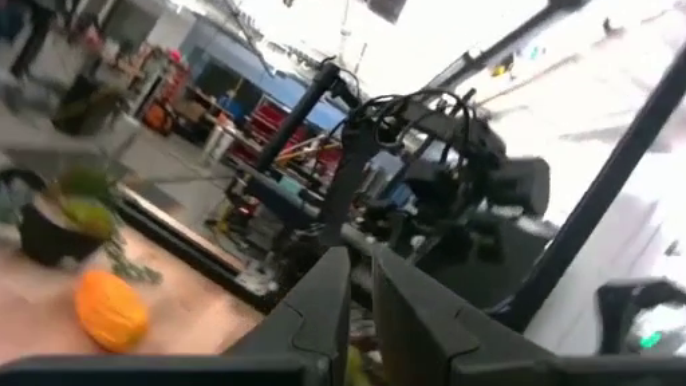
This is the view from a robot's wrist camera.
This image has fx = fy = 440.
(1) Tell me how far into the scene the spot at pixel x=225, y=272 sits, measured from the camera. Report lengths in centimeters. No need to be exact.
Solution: Approx. 70 cm
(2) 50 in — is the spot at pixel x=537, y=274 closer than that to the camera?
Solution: Yes
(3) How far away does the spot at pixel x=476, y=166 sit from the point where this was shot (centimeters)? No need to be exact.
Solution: Approx. 58 cm
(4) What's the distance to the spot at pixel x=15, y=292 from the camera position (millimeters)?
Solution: Approx. 396 mm
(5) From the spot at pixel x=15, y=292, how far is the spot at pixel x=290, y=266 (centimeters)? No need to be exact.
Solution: Approx. 44 cm
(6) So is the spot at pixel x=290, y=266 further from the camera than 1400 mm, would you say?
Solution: No
